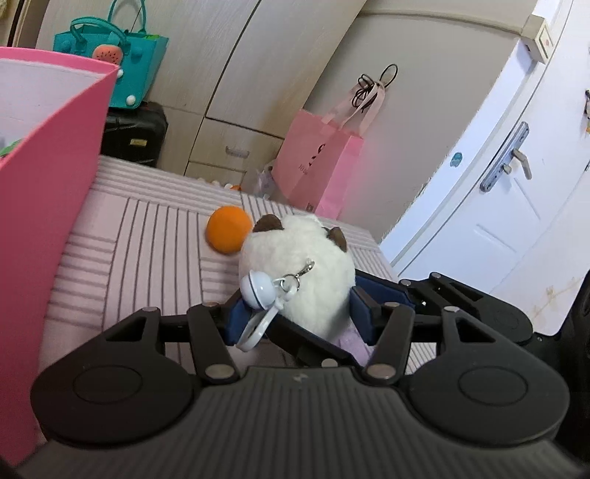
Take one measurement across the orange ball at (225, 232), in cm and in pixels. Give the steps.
Physical span ≈ 4.3 cm
Opposite edges: (215, 251), (239, 207)
Span in pixels = √((239 − 215)² + (251 − 207)²) = 50 px
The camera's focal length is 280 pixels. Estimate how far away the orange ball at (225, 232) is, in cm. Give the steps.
Depth = focal length × physical span ÷ span in pixels = 280 × 4.3 ÷ 50 = 24.1 cm
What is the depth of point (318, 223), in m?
0.173
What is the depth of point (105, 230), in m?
0.180
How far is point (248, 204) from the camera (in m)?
0.314
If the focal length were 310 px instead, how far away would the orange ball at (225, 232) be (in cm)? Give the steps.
Depth = focal length × physical span ÷ span in pixels = 310 × 4.3 ÷ 50 = 26.7 cm
